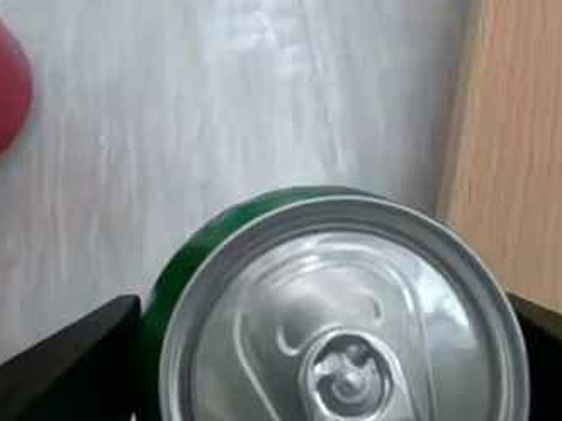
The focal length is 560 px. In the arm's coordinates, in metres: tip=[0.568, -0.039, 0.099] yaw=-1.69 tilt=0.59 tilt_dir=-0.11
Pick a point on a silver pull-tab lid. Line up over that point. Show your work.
Silver pull-tab lid: pixel (342, 364)
Where the gripper would land: (315, 332)
Error right in the image ≈ 0.002 m
Error up in the image ≈ -0.006 m
Image right, in the arm's axes = (cos(yaw), sin(yaw)) = (cos(-1.69), sin(-1.69)) = (-0.119, -0.993)
Image up, in the arm's axes = (-sin(yaw), cos(yaw)) = (0.993, -0.119)
Move = error right × image right + error up × image up = 0.002 × (-0.119, -0.993) + (-0.006) × (0.993, -0.119) = (-0.006, -0.001) m
Goal = tip + move = (0.568, -0.039) + (-0.006, -0.001) = (0.562, -0.040) m
Length of the move = √((-0.006)² + (-0.001)²) = 0.006 m
Lined up before moving (within 0.02 m)? 0.006 < 0.02, so yes
